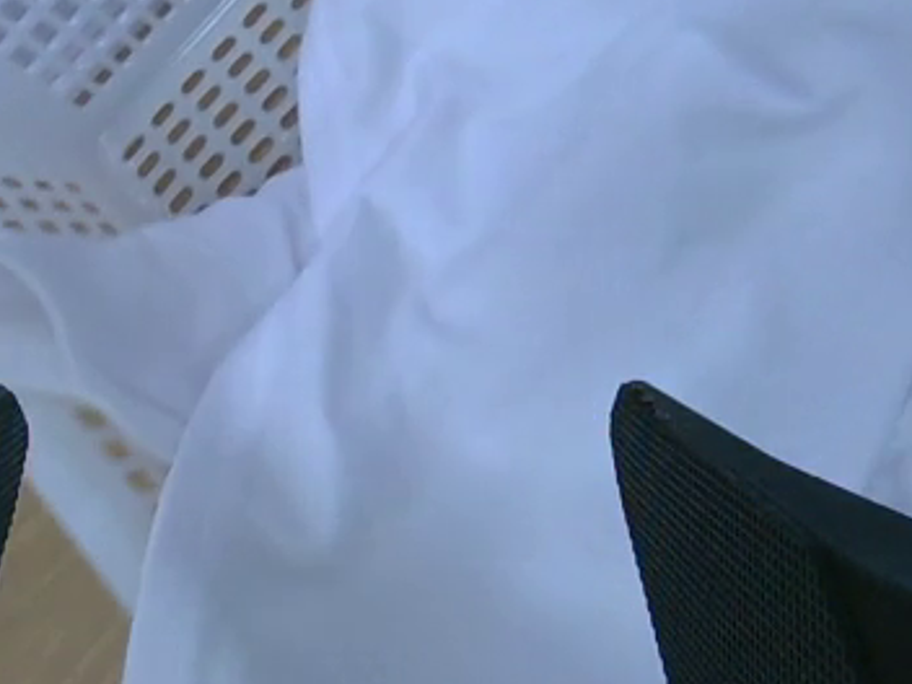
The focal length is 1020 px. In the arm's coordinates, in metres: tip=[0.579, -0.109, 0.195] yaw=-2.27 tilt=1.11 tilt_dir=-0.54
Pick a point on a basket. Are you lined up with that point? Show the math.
Basket: at (47, 42)
Spot straight below the gripper: (483, 449)
Error right in the picture ≈ -0.137 m
Error up in the picture ≈ 0.135 m
Picture right, in the arm's axes = (cos(yaw), sin(yaw)) = (cos(-2.27), sin(-2.27)) = (-0.644, -0.765)
Picture up, in the arm's axes = (-sin(yaw), cos(yaw)) = (0.765, -0.644)
Move = error right * picture right + error up * picture up = -0.137 * (-0.644, -0.765) + 0.135 * (0.765, -0.644) = (0.192, 0.018) m
Target = tip + move = (0.579, -0.109) + (0.192, 0.018) = (0.771, -0.091) m
Length of the move = sqrt(0.192^2 + 0.018^2) = 0.193 m
Lined up (within 0.02 m)? 0.193 >= 0.02, so no
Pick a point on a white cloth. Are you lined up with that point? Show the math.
White cloth: at (698, 138)
Spot straight below the gripper: (483, 449)
Error right in the picture ≈ 0.061 m
Error up in the picture ≈ 0.079 m
Picture right, in the arm's axes = (cos(yaw), sin(yaw)) = (cos(-2.27), sin(-2.27)) = (-0.644, -0.765)
Picture up, in the arm's axes = (-sin(yaw), cos(yaw)) = (0.765, -0.644)
Move = error right * picture right + error up * picture up = 0.061 * (-0.644, -0.765) + 0.079 * (0.765, -0.644) = (0.021, -0.098) m
Target = tip + move = (0.579, -0.109) + (0.021, -0.098) = (0.600, -0.207) m
Length of the move = sqrt(0.021^2 + (-0.098)^2) = 0.100 m
Lined up (within 0.02 m)? 0.100 >= 0.02, so no
